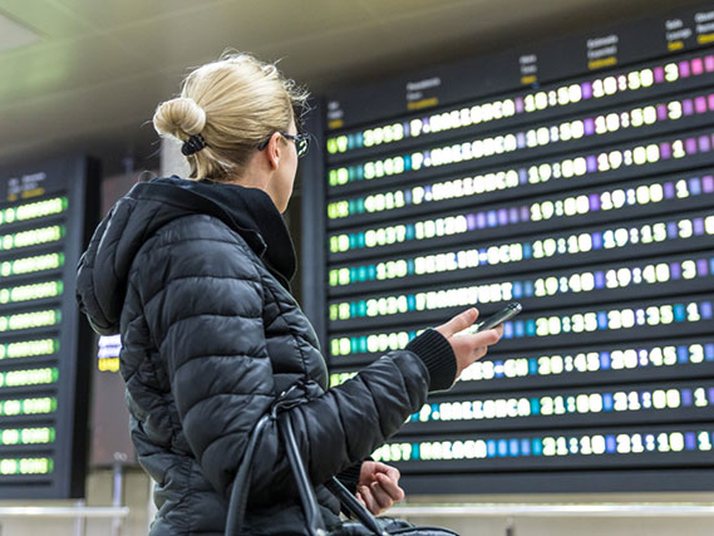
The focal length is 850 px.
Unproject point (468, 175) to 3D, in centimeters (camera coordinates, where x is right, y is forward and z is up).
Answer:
(53, 399, 44)

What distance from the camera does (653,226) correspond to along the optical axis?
3.53m

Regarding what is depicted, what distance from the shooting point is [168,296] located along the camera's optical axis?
133 cm

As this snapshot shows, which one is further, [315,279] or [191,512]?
[315,279]

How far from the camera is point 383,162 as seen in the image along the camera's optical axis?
423cm

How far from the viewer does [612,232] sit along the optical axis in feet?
11.9

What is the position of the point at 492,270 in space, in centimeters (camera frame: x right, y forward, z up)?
(62, 385, -1)

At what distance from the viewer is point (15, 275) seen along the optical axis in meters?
5.18

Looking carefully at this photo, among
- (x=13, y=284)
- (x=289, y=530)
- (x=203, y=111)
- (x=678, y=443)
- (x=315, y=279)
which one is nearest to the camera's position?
(x=289, y=530)

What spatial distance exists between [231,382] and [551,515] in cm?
300

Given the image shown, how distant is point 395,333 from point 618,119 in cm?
140

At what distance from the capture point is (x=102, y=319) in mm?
1518

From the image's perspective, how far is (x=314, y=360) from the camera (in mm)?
1411

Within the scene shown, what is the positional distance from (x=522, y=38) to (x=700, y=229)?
4.32 feet

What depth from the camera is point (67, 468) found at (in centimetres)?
473

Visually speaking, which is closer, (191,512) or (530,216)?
(191,512)

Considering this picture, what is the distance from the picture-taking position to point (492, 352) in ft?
12.5

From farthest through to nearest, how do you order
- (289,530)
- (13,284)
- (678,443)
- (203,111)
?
(13,284)
(678,443)
(203,111)
(289,530)

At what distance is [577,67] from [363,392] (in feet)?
9.46

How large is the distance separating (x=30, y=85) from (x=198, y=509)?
3817 millimetres

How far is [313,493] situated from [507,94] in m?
3.05

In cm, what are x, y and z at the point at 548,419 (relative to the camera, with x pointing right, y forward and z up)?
(82, 362, -65)

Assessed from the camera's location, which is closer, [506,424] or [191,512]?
[191,512]
